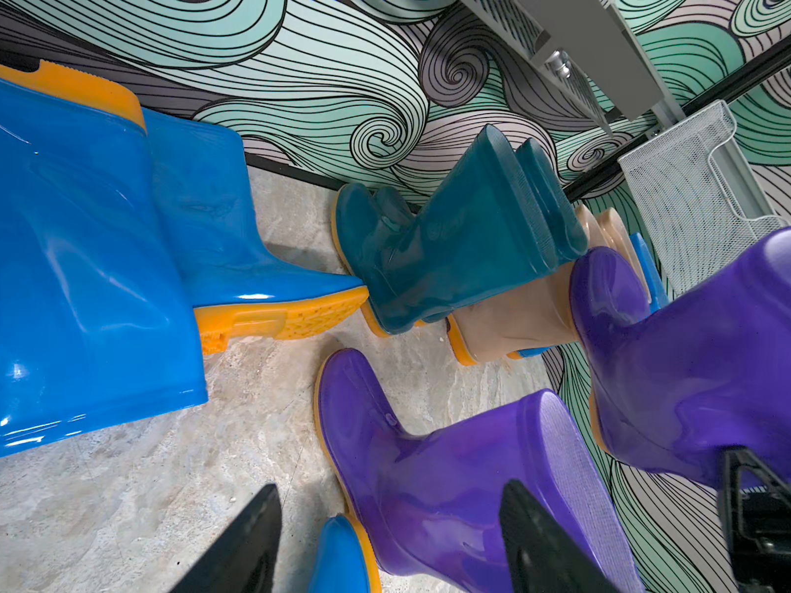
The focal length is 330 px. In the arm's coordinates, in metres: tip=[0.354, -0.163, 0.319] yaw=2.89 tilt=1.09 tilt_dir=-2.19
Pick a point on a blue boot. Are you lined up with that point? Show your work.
Blue boot: at (479, 243)
Spot straight below the gripper: (209, 500)
Error right in the picture ~ 0.182 m
Error up in the picture ~ 0.228 m
Picture right, in the arm's axes = (cos(yaw), sin(yaw)) = (cos(2.89), sin(2.89)) = (-0.969, 0.249)
Picture up, in the arm's axes = (-sin(yaw), cos(yaw)) = (-0.249, -0.969)
Move = error right * picture right + error up * picture up = 0.182 * (-0.969, 0.249) + 0.228 * (-0.249, -0.969) = (-0.233, -0.176) m
Target = tip + move = (0.354, -0.163) + (-0.233, -0.176) = (0.121, -0.339) m
Distance to move = sqrt((-0.233)**2 + (-0.176)**2) = 0.292 m
Lined up (within 0.02 m)? 0.292 >= 0.02, so no
